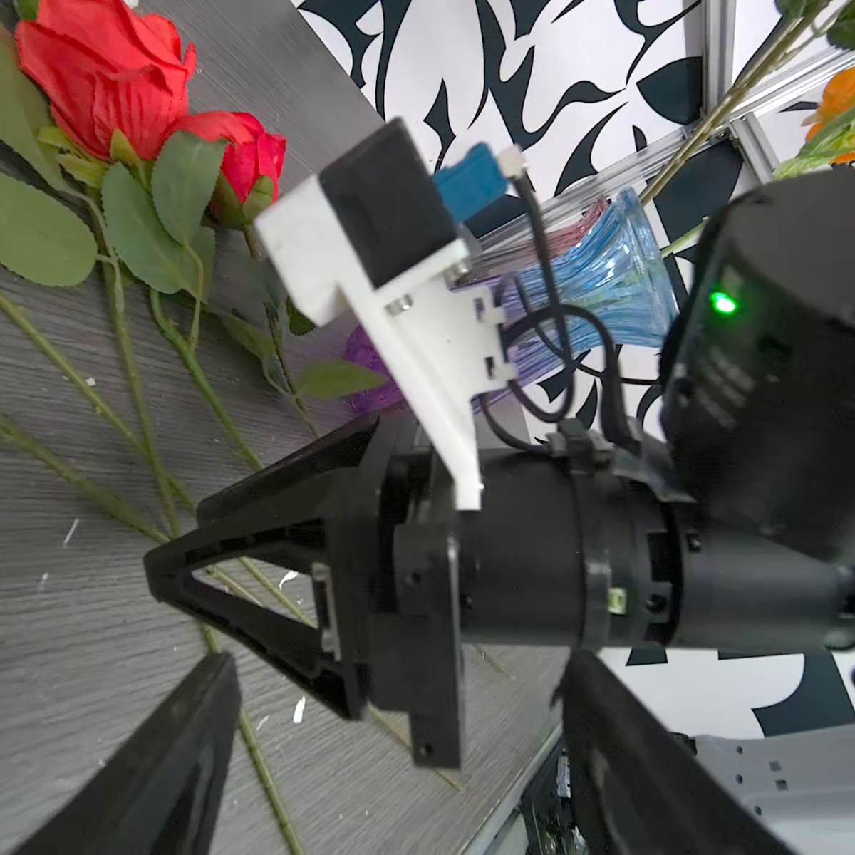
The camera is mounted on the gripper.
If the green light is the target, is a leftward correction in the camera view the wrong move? yes
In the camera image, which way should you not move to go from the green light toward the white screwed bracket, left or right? right
